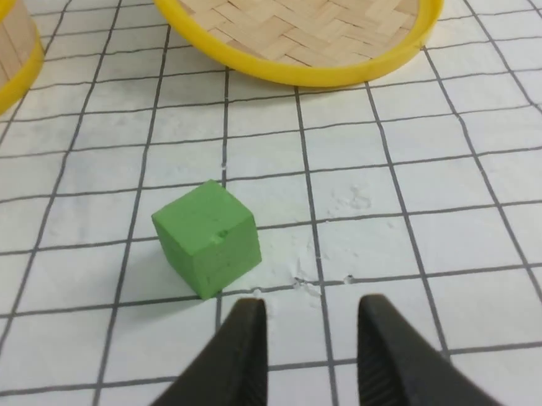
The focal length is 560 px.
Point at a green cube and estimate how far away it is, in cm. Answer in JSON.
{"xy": [205, 225], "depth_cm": 24.9}
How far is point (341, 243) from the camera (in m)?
0.281
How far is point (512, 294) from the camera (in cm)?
25.3
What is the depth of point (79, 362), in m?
0.243
